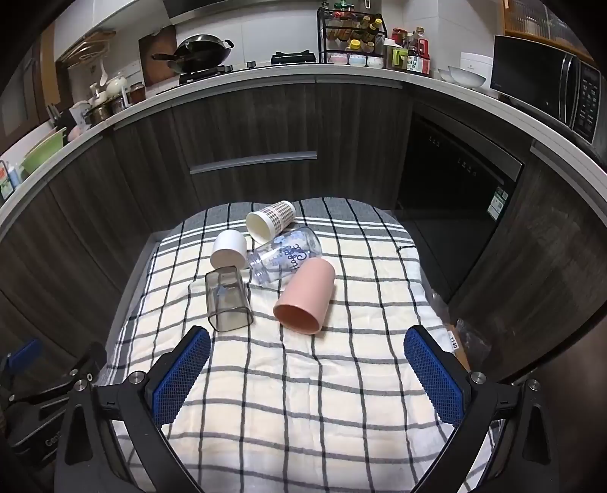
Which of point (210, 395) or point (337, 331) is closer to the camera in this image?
point (210, 395)

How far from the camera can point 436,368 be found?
74 mm

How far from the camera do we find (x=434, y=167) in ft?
2.332

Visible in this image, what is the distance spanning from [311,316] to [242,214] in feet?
1.089

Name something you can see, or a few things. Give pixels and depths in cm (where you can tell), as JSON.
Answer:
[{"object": "white cup", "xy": [228, 248], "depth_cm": 38.8}, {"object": "checked cloth", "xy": [304, 379], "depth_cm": 29.6}, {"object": "clear printed jar", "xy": [285, 256]}, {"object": "microwave", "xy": [550, 87]}, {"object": "pink cup", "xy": [305, 296], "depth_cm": 31.4}, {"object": "smoky clear square cup", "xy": [227, 300]}]

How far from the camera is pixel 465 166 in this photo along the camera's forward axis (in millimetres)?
531

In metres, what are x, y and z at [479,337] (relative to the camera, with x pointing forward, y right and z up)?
(0.503, 0.491, -0.220)

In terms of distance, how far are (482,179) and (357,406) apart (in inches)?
24.23

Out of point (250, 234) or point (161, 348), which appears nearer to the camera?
point (161, 348)

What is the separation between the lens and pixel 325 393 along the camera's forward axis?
281mm

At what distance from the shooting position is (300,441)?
233 millimetres

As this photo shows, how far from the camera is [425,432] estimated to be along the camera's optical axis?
8.76 inches

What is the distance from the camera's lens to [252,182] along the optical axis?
1.014 metres

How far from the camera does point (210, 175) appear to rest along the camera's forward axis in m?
0.961

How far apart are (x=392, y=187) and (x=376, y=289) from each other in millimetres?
844

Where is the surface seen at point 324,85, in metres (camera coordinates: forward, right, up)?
(0.712, 0.066, 0.674)

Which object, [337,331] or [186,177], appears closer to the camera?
[337,331]

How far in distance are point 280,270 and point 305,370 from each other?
0.540ft
